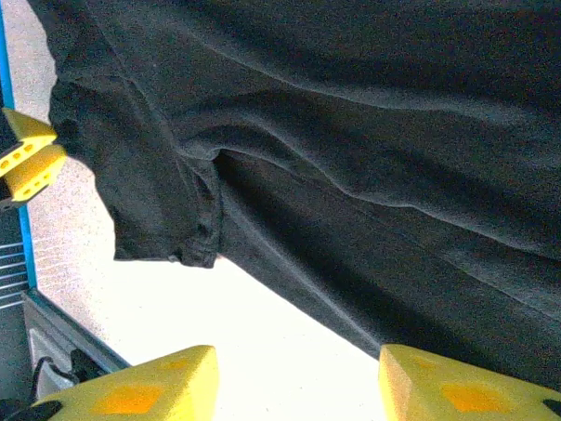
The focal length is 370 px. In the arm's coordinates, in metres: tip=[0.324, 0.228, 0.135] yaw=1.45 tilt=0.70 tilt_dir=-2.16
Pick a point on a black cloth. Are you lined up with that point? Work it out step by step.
Black cloth: at (380, 155)
Going straight down, the gripper lands at: (436, 261)
Gap right in the picture ≈ -0.032 m
Gap up in the picture ≈ 0.055 m
Picture right, in the arm's axes = (cos(yaw), sin(yaw)) = (cos(1.45), sin(1.45)) = (0.121, 0.993)
Picture up, in the arm's axes = (-sin(yaw), cos(yaw)) = (-0.993, 0.121)
Move = gap right × picture right + gap up × picture up = -0.032 × (0.121, 0.993) + 0.055 × (-0.993, 0.121) = (-0.058, -0.025) m
Target = tip + move = (0.324, 0.228) + (-0.058, -0.025) = (0.266, 0.203) m
Distance to move = √((-0.058)² + (-0.025)²) = 0.063 m
Lined up (within 0.02 m)? 0.063 ≥ 0.02, so no
